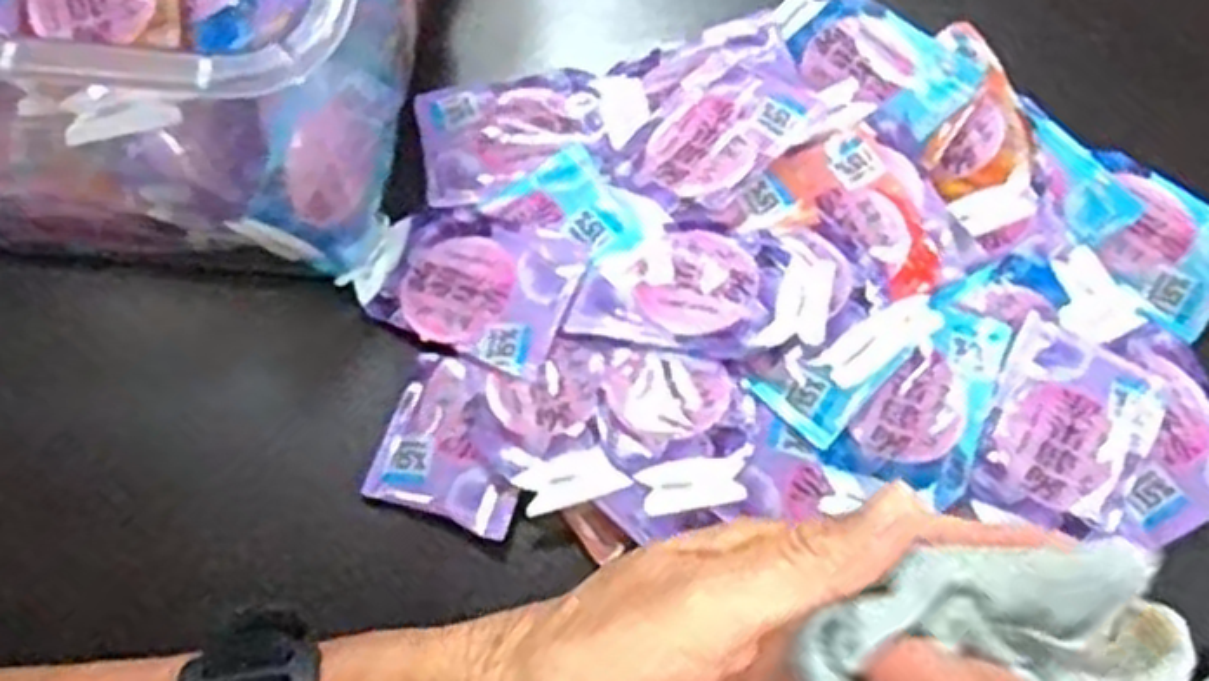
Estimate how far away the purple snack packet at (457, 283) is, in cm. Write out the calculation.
Endpoints: (380, 245), (564, 315)
Real span: about 6.4 cm
Apparent span = sqrt((564 - 380)^2 + (315 - 245)^2) = 197 px
Focal length: about 1190 px
Depth = focal length * real span / apparent span = 1190 * 6.4 / 197 = 38.7 cm
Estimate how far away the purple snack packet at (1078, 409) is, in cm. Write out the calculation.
Endpoints: (1100, 347), (1034, 522)
Real span: about 5.7 cm
Apparent span = sqrt((1100 - 1034)^2 + (522 - 347)^2) = 187 px
Depth = focal length * real span / apparent span = 1190 * 5.7 / 187 = 36.3 cm
